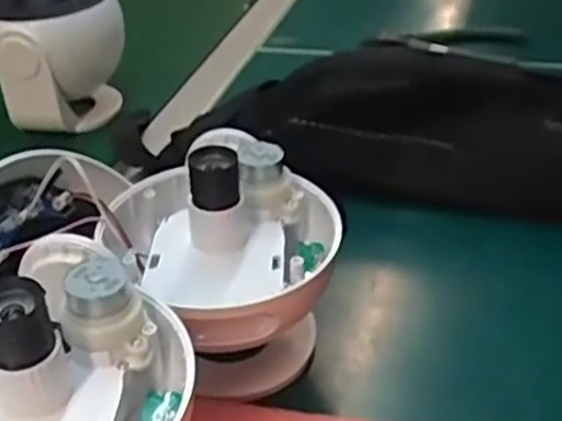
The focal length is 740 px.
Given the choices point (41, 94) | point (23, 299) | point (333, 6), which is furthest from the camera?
point (333, 6)

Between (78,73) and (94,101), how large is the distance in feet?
0.300

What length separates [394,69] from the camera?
0.506 meters

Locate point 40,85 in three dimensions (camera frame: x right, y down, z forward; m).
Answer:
(-0.192, -0.099, 0.583)

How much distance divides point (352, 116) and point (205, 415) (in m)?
0.242

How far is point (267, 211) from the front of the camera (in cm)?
37.6

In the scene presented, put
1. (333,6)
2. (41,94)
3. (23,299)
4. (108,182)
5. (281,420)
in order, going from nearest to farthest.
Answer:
(23,299), (281,420), (108,182), (41,94), (333,6)

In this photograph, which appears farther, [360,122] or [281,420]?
[360,122]

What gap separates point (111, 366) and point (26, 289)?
50 millimetres

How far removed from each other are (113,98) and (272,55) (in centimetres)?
18.4

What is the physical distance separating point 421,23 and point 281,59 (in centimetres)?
20.6

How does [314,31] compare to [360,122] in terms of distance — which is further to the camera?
[314,31]

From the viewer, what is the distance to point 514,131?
0.491 meters

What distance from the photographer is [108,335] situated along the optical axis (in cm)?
27.8

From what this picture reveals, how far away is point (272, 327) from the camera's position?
33.1cm

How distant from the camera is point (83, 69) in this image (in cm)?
58.7

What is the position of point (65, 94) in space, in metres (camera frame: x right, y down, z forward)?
(-0.177, -0.095, 0.601)

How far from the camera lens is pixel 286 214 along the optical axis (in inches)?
14.96

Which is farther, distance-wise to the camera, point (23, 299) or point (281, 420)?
point (281, 420)

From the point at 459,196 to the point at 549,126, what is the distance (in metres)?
0.071

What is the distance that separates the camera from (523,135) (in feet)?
1.608

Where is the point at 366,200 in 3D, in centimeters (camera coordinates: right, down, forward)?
(5.7, -0.7, 50.4)

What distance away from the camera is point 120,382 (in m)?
0.279
